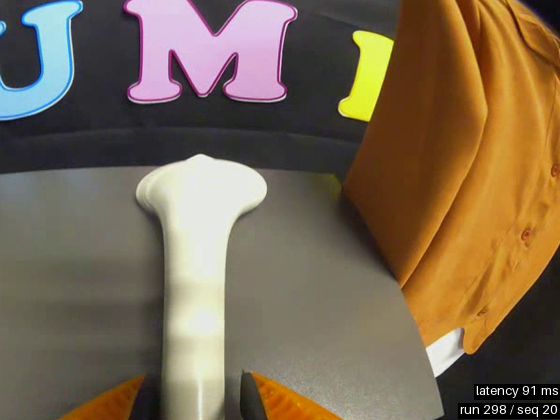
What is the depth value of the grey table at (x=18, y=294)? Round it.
15 cm.
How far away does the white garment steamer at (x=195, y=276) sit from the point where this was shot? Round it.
16 cm.
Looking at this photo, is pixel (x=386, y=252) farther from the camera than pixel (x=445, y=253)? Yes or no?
Yes.
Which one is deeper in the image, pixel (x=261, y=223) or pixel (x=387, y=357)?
Pixel (x=261, y=223).
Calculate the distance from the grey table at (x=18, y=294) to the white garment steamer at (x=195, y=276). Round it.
13 cm.
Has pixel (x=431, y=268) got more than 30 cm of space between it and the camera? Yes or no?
No.
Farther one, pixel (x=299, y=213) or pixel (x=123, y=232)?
Pixel (x=299, y=213).
